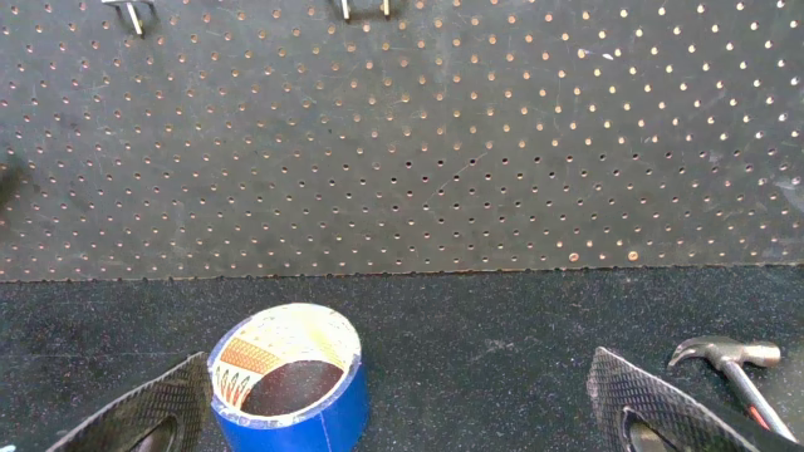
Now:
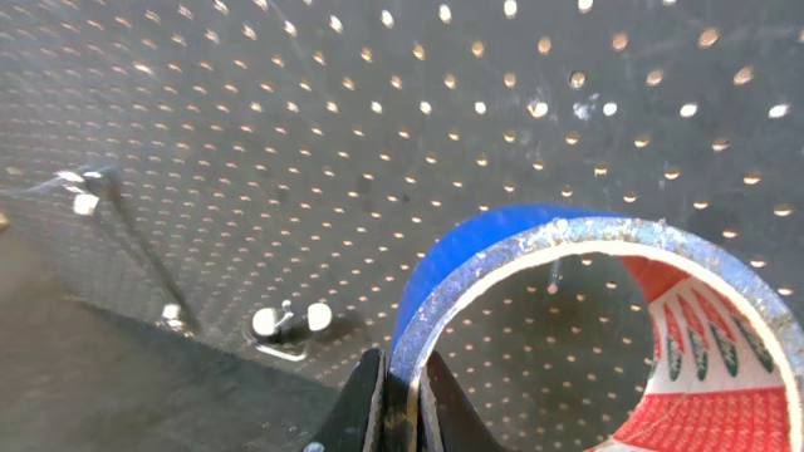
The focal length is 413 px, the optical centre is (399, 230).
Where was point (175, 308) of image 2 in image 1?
out of view
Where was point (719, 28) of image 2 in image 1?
out of view
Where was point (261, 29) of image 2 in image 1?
out of view
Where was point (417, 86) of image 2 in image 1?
out of view
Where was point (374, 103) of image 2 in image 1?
out of view
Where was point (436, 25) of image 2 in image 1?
out of view
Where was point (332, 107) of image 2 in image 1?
out of view
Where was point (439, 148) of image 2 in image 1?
out of view
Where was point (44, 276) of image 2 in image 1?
out of view
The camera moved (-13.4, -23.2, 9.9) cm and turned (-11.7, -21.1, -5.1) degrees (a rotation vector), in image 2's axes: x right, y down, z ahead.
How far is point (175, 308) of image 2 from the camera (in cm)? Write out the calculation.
Match in image 1: out of view, so can't triangulate
Estimated depth ~ 45.0 cm
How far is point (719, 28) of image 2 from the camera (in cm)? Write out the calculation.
Match in image 1: out of view, so can't triangulate
Estimated depth ~ 14.3 cm
